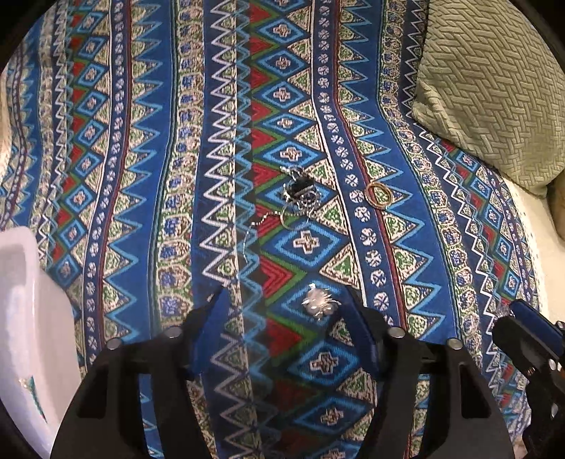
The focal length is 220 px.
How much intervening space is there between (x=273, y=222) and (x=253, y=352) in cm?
7.9

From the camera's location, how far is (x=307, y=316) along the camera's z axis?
116 millimetres

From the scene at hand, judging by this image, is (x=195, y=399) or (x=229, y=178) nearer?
(x=195, y=399)

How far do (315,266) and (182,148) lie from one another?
0.461 feet

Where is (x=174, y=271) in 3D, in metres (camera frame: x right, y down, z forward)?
(-0.067, 0.023, 0.123)

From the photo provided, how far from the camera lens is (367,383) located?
10.0cm

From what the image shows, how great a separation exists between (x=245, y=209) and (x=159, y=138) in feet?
0.372

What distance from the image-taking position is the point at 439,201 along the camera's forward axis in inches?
5.79

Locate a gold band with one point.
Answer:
(379, 195)

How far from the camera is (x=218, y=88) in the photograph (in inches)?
6.29

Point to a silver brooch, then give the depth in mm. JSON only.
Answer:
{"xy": [320, 304], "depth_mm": 118}

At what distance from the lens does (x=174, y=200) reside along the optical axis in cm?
14.1

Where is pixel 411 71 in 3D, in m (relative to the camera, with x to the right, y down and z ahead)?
(0.149, -0.188, 0.162)

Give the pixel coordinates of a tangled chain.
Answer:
[298,194]

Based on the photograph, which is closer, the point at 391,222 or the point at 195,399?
the point at 195,399

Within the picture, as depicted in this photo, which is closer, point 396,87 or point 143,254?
point 143,254

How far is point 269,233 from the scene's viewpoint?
133 mm

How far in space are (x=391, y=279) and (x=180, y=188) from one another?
6.22 inches

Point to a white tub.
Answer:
(28,318)

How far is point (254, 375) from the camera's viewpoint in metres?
0.102

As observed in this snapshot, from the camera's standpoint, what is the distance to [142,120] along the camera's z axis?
6.05 inches
